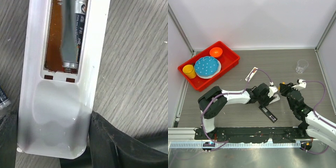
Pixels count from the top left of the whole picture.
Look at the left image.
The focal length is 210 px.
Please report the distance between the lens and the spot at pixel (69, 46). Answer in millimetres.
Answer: Approximately 126 mm.
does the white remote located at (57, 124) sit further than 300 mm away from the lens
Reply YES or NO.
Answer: NO.
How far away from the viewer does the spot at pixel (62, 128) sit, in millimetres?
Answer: Approximately 133 mm.
